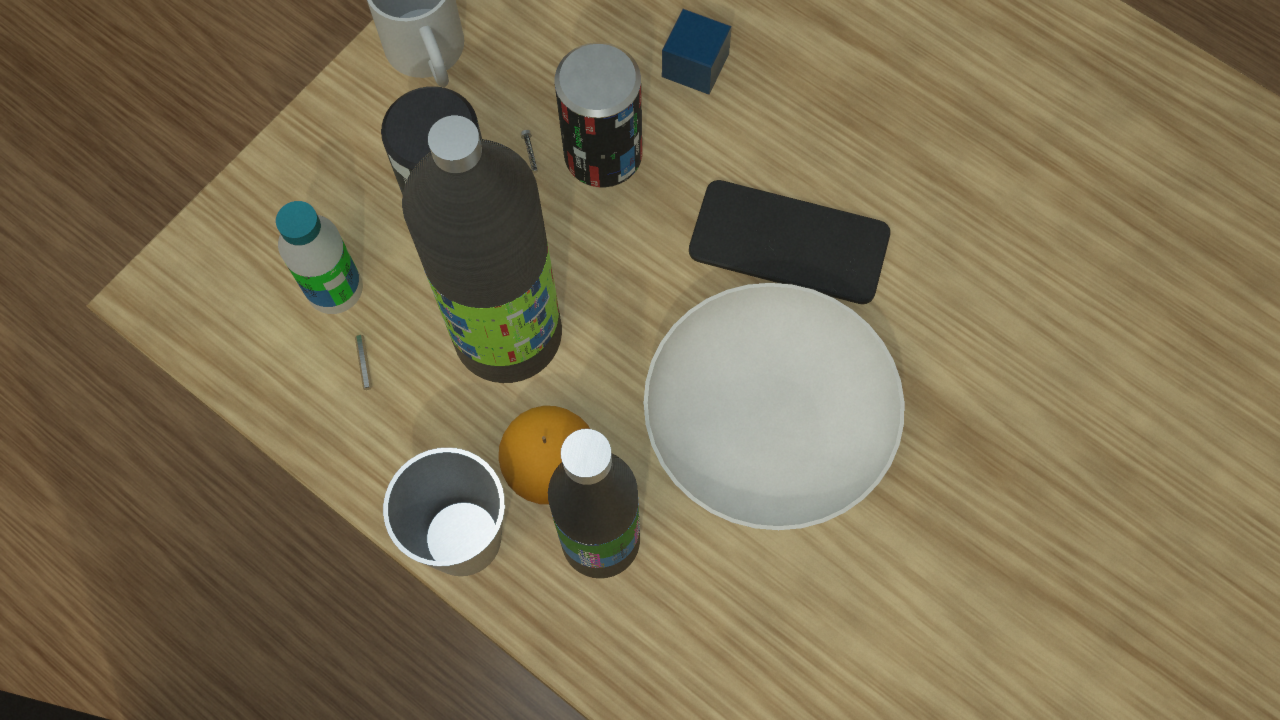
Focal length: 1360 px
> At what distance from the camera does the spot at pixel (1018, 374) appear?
The spot at pixel (1018, 374) sits about 1078 millimetres away.
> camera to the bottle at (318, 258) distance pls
I'd say 1015 millimetres.
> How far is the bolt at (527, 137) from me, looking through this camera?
1149 millimetres.
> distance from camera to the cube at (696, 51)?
I'd say 1132 millimetres.
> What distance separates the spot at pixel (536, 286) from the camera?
It's roughly 947 millimetres from the lens.
